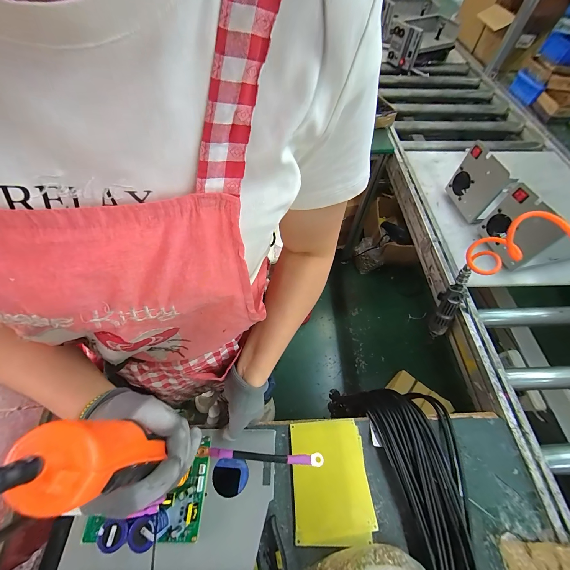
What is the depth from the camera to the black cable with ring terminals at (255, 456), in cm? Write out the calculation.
Edges: (197, 453), (324, 460)
True span across the line of sight ≈ 19.4 cm
Apparent span = sqrt((324 - 197)^2 + (460 - 453)^2) = 127 px
Focal length ≈ 260 px
Depth = focal length * true span / apparent span = 260 * 19.4 / 127 = 39.7 cm
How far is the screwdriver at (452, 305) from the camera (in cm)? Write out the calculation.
Edges: (466, 264), (433, 337)
True span across the line of sight ≈ 19.7 cm
Apparent span = sqrt((466 - 433)^2 + (337 - 264)^2) = 80 px
Depth = focal length * true span / apparent span = 260 * 19.7 / 80 = 64.0 cm
